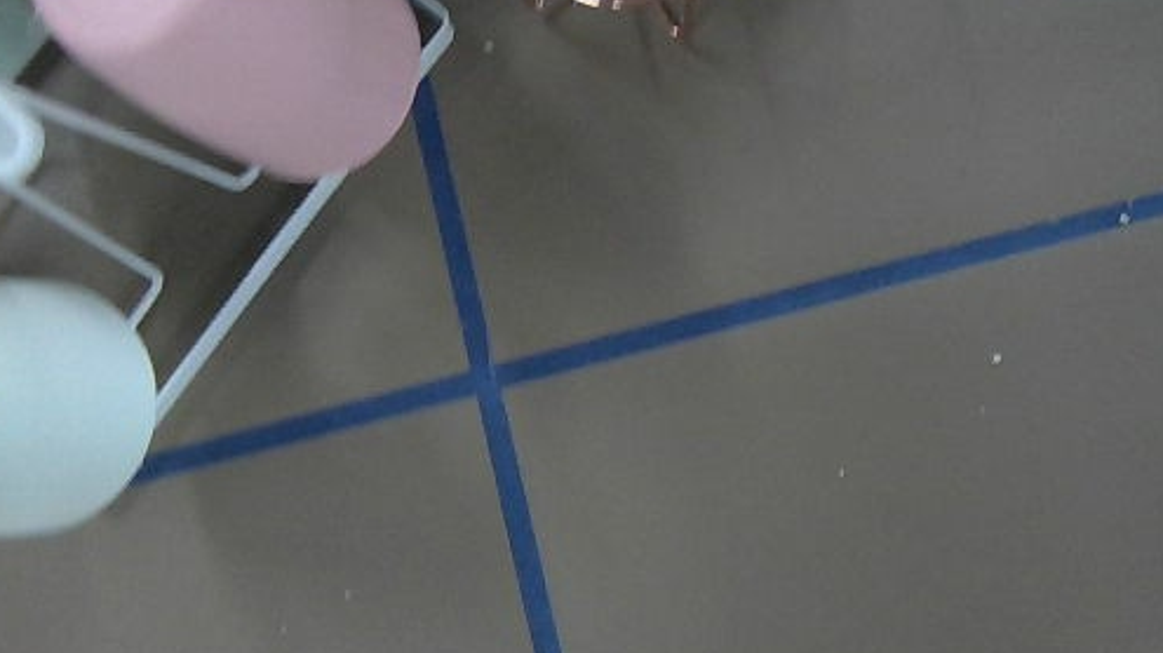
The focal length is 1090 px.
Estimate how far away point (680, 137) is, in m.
0.437
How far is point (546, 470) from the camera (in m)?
0.418
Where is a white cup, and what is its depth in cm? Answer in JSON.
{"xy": [43, 381], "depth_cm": 28.7}
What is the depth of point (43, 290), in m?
0.312
